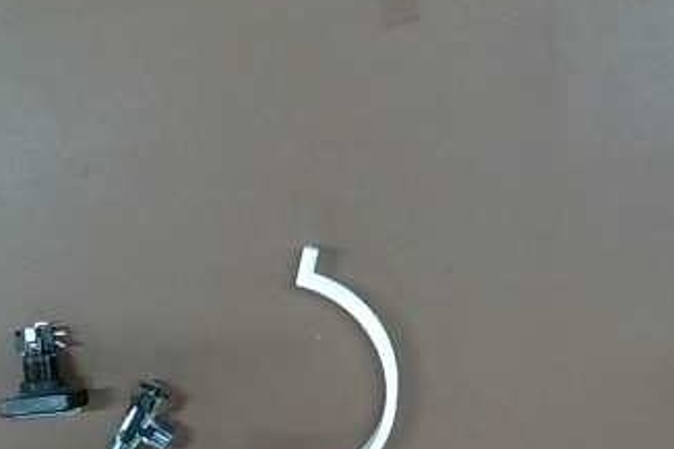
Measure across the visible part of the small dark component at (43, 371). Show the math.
Physical size ≈ 6.4 cm
Edges: (43, 323), (43, 416)
Size in the image = 416 − 323 = 93 px
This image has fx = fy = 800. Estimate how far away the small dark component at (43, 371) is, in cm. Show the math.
Distance from the camera = focal length × physical size / size in the image = 800 × 6.4 / 93 = 55.1 cm
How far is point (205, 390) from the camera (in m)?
0.56
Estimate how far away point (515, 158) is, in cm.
51.9
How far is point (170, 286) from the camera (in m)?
0.55
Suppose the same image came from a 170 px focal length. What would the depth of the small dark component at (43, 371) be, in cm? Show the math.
Distance from the camera = focal length × physical size / size in the image = 170 × 6.4 / 93 = 11.7 cm
